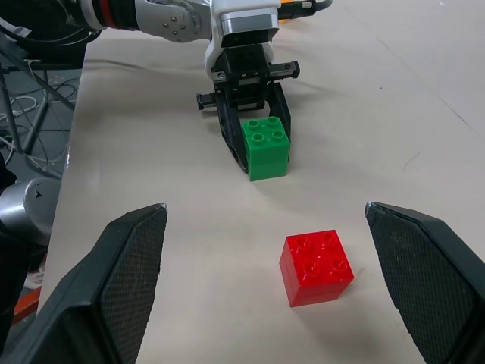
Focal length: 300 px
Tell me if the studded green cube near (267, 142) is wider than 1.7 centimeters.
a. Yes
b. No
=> a.
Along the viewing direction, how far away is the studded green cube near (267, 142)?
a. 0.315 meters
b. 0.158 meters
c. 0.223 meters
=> c.
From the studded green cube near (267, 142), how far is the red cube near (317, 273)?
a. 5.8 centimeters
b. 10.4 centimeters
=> b.
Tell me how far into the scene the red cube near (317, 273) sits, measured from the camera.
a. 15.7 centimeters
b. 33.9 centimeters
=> a.
